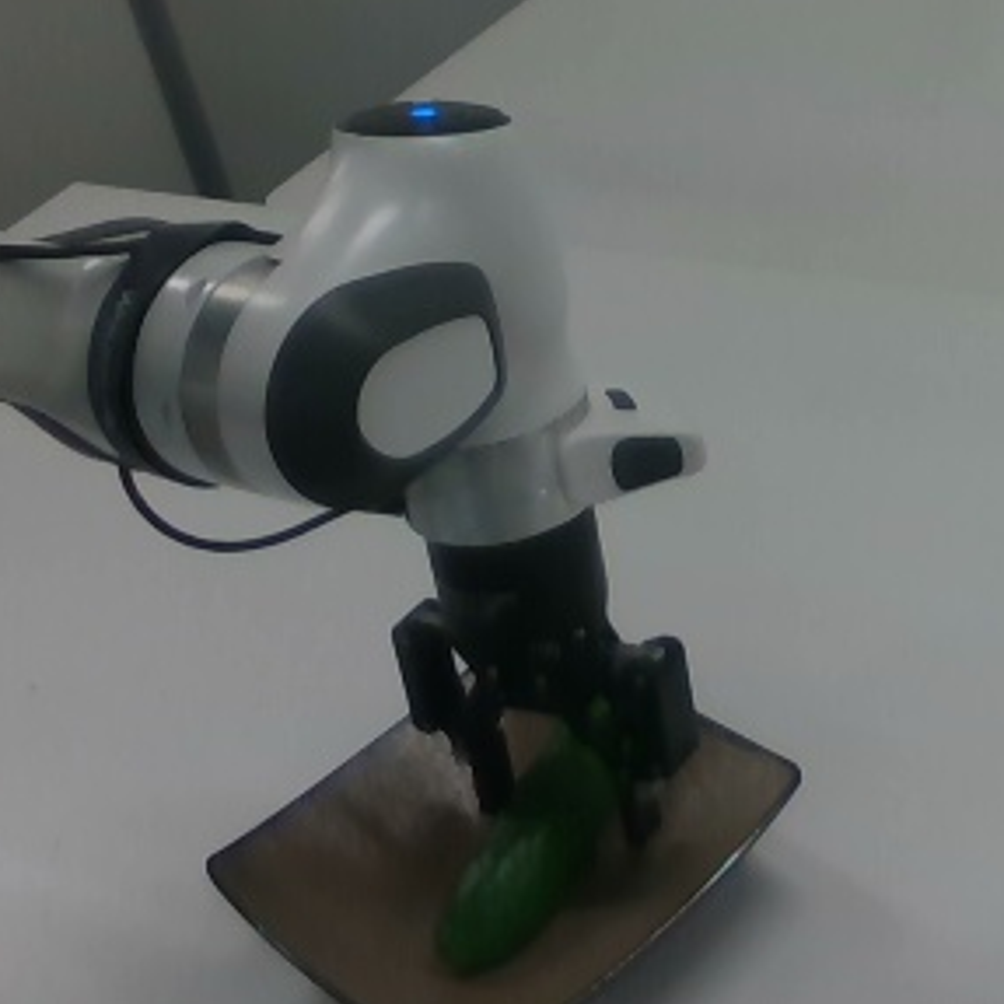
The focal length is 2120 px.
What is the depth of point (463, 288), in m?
0.809
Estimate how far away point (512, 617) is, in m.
0.901
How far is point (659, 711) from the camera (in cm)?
91.7
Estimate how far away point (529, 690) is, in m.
0.949
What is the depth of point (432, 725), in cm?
98.8
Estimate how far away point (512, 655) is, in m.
0.944
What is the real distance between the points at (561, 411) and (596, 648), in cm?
11.6
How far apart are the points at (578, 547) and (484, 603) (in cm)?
4.6
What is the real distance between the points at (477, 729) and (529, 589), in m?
0.111
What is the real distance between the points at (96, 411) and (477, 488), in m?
0.152
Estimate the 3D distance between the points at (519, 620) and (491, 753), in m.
0.121
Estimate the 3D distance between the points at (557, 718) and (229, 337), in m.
0.266
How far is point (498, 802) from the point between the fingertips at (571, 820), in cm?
3.8
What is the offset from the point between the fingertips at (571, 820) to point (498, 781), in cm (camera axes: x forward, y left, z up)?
1.0, 3.6, 1.6
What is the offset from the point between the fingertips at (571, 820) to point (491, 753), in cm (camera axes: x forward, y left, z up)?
0.3, 3.8, 3.0
